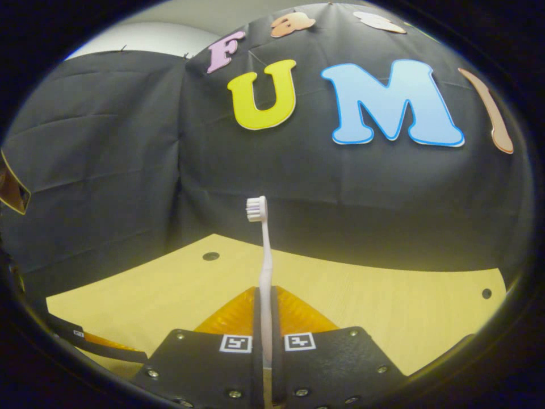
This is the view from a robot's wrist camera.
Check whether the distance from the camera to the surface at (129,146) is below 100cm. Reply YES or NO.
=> YES
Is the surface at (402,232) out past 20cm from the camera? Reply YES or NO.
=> YES
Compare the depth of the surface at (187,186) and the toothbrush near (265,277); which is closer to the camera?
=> toothbrush near (265,277)
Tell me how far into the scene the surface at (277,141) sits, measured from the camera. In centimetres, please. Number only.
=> 56.2
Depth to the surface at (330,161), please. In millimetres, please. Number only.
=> 479
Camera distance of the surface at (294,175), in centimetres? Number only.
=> 55.0
